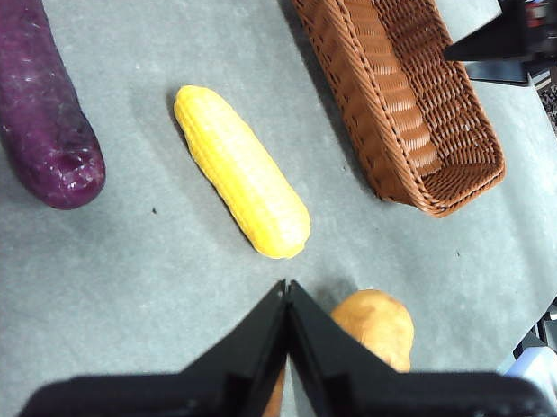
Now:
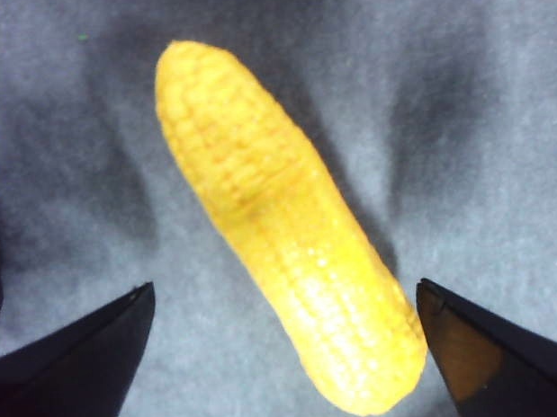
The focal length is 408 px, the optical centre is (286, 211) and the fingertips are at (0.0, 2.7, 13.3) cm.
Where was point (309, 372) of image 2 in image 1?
[252, 236]
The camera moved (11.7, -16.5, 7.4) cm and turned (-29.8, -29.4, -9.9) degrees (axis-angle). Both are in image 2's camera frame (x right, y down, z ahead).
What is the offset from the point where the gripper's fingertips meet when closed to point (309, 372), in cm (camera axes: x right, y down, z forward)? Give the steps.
In image 1: (252, 236)
Lens distortion: small
Without the rotation = (252, 236) rotated by (29.8, 29.4, 9.9) degrees = (505, 9)
Parallax in y = 9 − 372 = -363 px
Pixels from centre = 9 − 211 = -202 px
Depth = (focal length × move down − pixels from centre × move ahead) ÷ parallax = (408 × (-16.5) − (-202) × 7.4) ÷ (-363) = (-6732 − (-1494.8)) ÷ (-363) = -5237.2 ÷ (-363) = 14.4 cm
Right of the camera = (x − centre x) × depth ÷ focal length = (309 − 286) × 14.4 ÷ 408 = 0.8 cm
Down from the camera = (y − centre y) × depth ÷ focal length = (372 − 211) × 14.4 ÷ 408 = 5.7 cm
From the fingertips = (right, down, depth) − fingertips = (0.8, 5.7, 14.4) − (0.0, 2.7, 13.3) = (0.8, 3.0, 1.1) cm
If I closed now, would that point be between the fingertips? no
